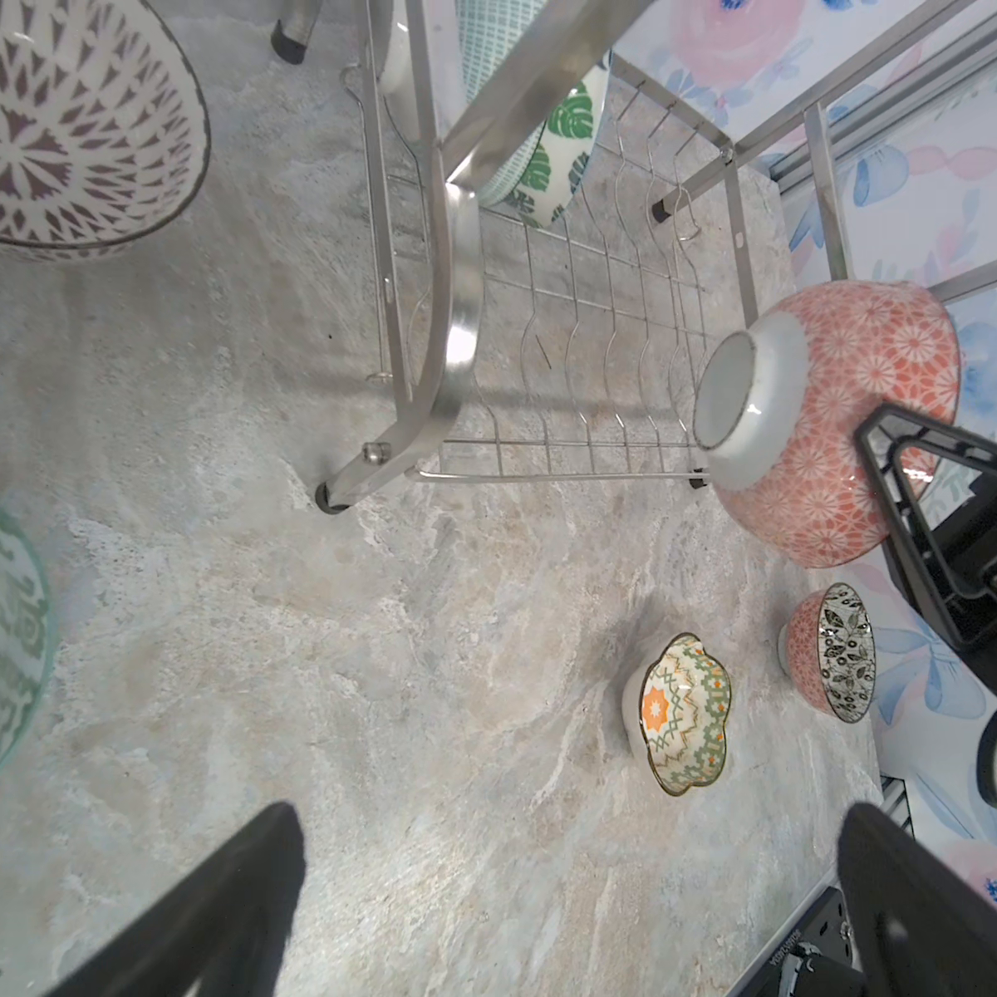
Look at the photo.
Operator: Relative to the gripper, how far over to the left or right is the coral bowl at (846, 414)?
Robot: right: 9.6 centimeters
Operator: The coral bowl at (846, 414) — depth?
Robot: 19.4 centimeters
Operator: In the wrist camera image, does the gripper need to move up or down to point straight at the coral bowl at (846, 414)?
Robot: up
